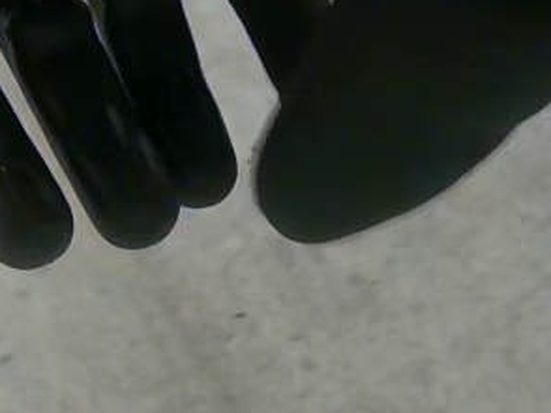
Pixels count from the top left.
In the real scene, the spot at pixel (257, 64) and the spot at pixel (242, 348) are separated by 13 inches, point to point.
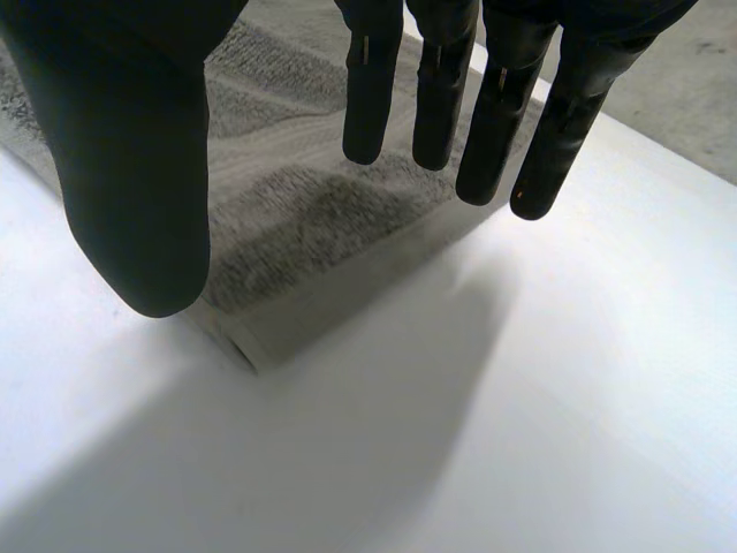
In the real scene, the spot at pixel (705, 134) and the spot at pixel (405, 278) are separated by 19 inches, point to point.
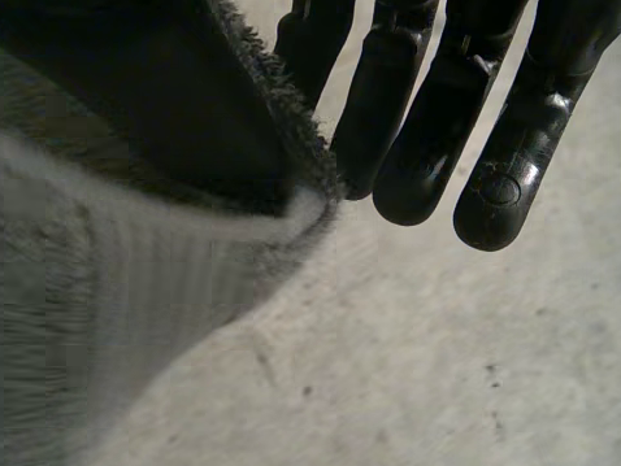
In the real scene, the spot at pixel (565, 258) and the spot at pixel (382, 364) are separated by 14 inches, point to point.
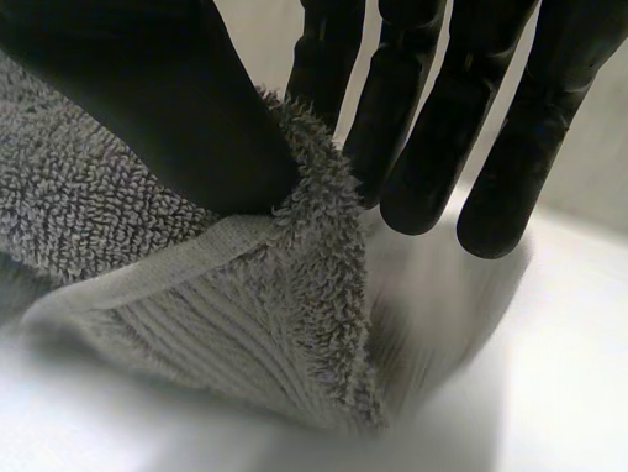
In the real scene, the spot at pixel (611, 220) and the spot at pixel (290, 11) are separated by 20 inches, point to point.
